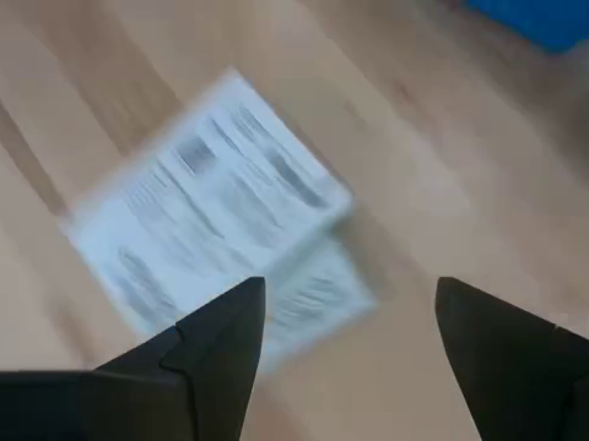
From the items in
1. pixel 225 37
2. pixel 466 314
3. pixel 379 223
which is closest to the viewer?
pixel 466 314

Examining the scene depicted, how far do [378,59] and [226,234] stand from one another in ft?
0.40

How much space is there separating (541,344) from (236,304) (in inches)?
2.30

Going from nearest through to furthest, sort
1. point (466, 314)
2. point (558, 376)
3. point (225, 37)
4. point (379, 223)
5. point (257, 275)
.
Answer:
point (558, 376) → point (466, 314) → point (257, 275) → point (379, 223) → point (225, 37)

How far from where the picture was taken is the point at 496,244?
0.617 feet

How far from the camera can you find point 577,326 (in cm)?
17.7

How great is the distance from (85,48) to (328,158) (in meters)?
0.17

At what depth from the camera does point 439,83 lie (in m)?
0.20

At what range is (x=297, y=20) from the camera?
223 millimetres

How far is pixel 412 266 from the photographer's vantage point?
195 millimetres

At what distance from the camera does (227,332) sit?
0.243 feet

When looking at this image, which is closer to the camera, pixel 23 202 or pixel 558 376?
pixel 558 376

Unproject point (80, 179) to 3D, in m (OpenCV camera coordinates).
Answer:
(-0.126, -0.024, 0.240)

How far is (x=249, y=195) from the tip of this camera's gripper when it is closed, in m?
0.09

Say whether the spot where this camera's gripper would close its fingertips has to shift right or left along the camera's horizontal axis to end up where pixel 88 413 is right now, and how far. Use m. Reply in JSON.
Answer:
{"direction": "left", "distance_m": 0.035}

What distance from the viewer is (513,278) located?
0.607ft

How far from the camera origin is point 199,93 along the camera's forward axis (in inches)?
9.07

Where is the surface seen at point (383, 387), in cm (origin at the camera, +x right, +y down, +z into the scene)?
(4.4, 8.2, 19.1)

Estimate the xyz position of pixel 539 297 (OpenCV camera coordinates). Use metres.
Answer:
(0.116, 0.036, 0.182)

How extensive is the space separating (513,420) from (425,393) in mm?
127

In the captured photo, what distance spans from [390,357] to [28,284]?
211 millimetres

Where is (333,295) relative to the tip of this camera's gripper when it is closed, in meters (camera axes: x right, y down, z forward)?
(0.002, 0.016, 0.078)

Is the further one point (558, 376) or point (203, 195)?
point (203, 195)

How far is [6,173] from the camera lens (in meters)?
0.25

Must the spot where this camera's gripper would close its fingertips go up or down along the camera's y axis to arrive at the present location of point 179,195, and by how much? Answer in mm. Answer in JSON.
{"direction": "up", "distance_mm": 31}

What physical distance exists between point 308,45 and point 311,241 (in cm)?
11.1

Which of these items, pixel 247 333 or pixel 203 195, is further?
pixel 203 195
